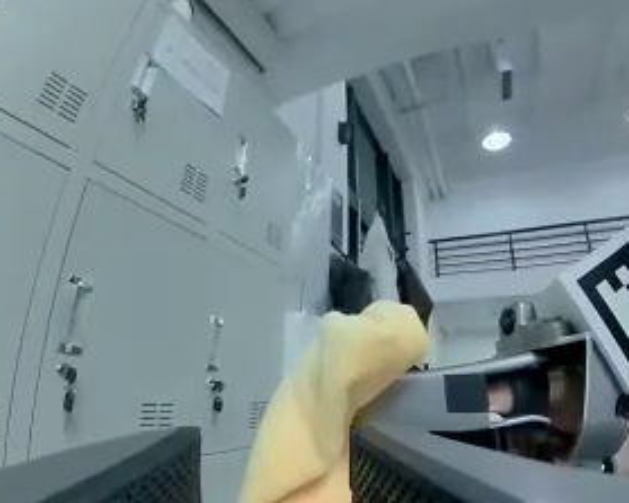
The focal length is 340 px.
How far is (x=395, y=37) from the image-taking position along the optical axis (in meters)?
1.50

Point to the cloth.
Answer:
[312,449]

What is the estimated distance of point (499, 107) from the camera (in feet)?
15.89

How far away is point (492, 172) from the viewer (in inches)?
239.60

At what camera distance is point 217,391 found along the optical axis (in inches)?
25.30

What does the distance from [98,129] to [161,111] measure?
0.15 metres

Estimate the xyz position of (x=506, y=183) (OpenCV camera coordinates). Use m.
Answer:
(3.613, -1.275, 6.025)

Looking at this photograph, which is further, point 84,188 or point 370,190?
point 370,190

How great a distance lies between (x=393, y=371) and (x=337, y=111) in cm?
290.1

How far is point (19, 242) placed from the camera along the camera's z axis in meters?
0.34

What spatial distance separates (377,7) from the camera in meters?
1.55

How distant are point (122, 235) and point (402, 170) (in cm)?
576.1

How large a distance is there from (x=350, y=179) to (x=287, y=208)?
2.81 meters

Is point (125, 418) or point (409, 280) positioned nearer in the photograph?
point (125, 418)

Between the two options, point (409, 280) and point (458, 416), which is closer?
point (458, 416)

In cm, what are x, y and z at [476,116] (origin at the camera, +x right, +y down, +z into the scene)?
(260.1, -214.4, 504.9)

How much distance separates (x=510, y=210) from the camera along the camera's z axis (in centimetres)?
591.9

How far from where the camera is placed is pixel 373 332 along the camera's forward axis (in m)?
0.18
